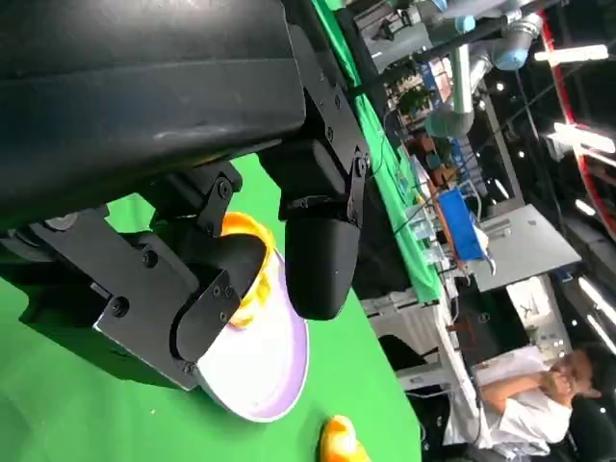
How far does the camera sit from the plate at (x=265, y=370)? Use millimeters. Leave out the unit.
374
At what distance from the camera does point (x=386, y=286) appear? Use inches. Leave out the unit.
45.5
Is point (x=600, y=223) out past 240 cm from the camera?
Yep.
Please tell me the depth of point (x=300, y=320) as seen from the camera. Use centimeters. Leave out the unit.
44.6
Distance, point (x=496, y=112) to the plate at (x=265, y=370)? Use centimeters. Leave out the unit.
626.0
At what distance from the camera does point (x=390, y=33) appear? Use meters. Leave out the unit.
1.498
